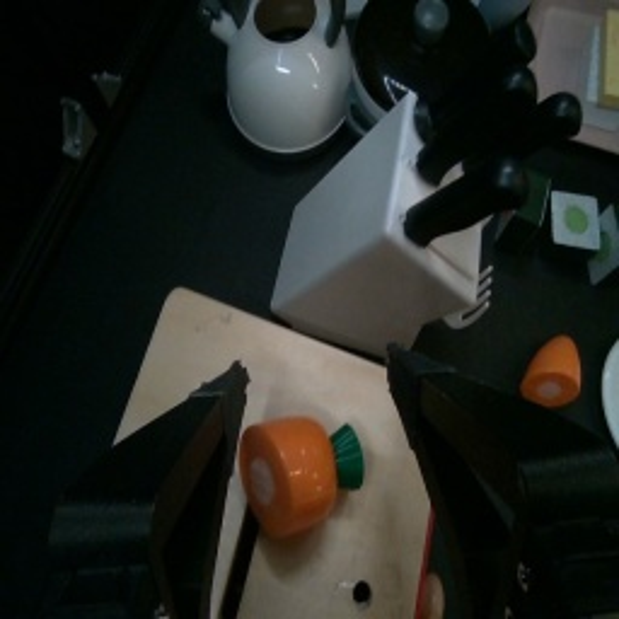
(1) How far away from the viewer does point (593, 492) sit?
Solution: 2.8in
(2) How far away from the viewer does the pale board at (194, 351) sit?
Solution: 7.1in
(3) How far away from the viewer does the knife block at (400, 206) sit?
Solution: 6.9in
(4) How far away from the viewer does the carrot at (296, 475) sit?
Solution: 5.3in
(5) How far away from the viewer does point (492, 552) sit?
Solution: 4.0in
